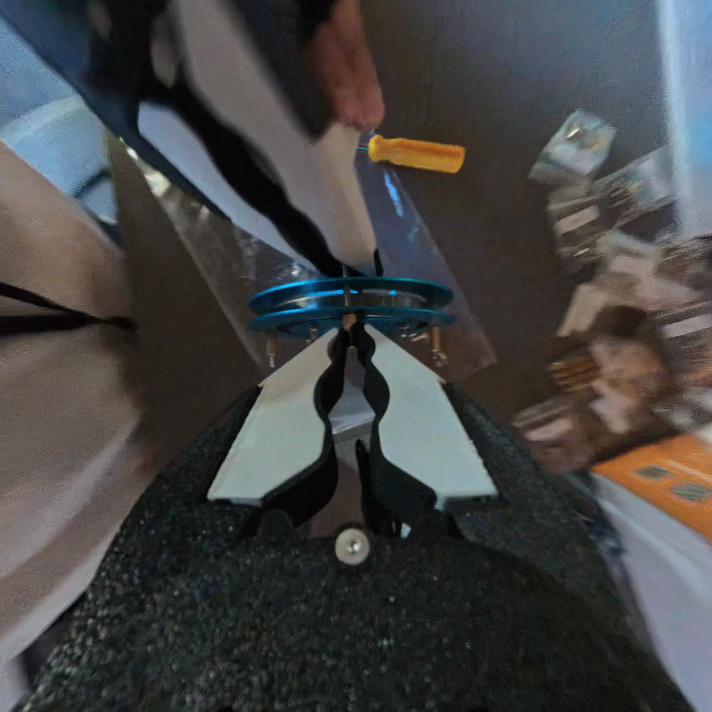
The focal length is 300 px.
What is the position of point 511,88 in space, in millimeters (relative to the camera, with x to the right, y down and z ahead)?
(119, -204, 228)

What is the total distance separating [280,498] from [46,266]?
0.862ft

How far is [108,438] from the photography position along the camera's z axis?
22.3 cm

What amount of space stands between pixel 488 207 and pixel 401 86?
115 mm

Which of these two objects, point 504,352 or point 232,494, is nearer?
point 232,494

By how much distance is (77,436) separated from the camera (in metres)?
0.202

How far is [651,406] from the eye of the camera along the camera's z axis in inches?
9.19

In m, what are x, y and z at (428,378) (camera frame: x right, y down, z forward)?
(0.024, 0.007, 0.097)

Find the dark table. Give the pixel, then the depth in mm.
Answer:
(501, 77), 228 mm

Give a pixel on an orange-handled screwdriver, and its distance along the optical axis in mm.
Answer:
[416, 153], 221 mm

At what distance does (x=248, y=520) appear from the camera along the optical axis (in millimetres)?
59

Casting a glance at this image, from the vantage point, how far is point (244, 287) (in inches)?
9.69

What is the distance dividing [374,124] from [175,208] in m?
0.198

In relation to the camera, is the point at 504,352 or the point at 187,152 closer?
the point at 187,152

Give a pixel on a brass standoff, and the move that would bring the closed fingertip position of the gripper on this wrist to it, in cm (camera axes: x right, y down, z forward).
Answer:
(349,320), offset (-0.2, -0.1, -1.6)

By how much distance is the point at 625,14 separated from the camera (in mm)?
222

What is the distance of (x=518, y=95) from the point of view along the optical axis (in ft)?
0.749

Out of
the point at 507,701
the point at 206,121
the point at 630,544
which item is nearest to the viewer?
the point at 507,701

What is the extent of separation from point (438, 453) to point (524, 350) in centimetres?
20.4

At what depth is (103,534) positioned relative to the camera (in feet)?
0.717
